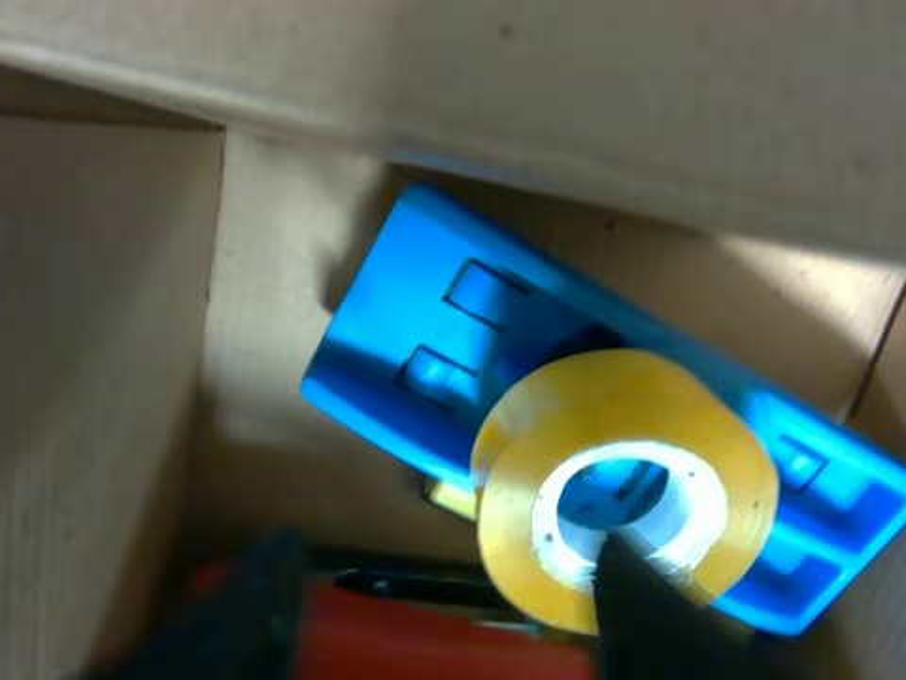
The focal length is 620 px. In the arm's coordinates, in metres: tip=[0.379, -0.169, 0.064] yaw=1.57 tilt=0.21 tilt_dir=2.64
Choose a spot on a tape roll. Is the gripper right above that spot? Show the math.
Tape roll: pixel (612, 407)
Going straight down, the gripper lands at: (420, 451)
Offset right in the image ~ 0.032 m
Offset up in the image ~ 0.019 m
Image right, in the arm's axes = (cos(yaw), sin(yaw)) = (cos(1.57), sin(1.57)) = (0.001, 1.000)
Image up, in the arm's axes = (-sin(yaw), cos(yaw)) = (-1.000, 0.001)
Move = offset right * image right + offset up * image up = 0.032 * (0.001, 1.000) + 0.019 * (-1.000, 0.001) = (-0.019, 0.032) m
Goal = tip + move = (0.379, -0.169) + (-0.019, 0.032) = (0.360, -0.137) m
Length of the move = sqrt((-0.019)**2 + 0.032**2) = 0.037 m
Lined up (within 0.02 m)? 0.037 >= 0.02, so no
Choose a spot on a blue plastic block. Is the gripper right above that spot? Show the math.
Blue plastic block: pixel (465, 310)
Going straight down, the gripper lands at: (420, 451)
Offset right in the image ~ 0.010 m
Offset up in the image ~ 0.029 m
Image right, in the arm's axes = (cos(yaw), sin(yaw)) = (cos(1.57), sin(1.57)) = (0.001, 1.000)
Image up, in the arm's axes = (-sin(yaw), cos(yaw)) = (-1.000, 0.001)
Move = offset right * image right + offset up * image up = 0.010 * (0.001, 1.000) + 0.029 * (-1.000, 0.001) = (-0.029, 0.010) m
Goal = tip + move = (0.379, -0.169) + (-0.029, 0.010) = (0.350, -0.159) m
Length of the move = sqrt((-0.029)**2 + 0.010**2) = 0.031 m
Lined up (within 0.02 m)? 0.031 >= 0.02, so no
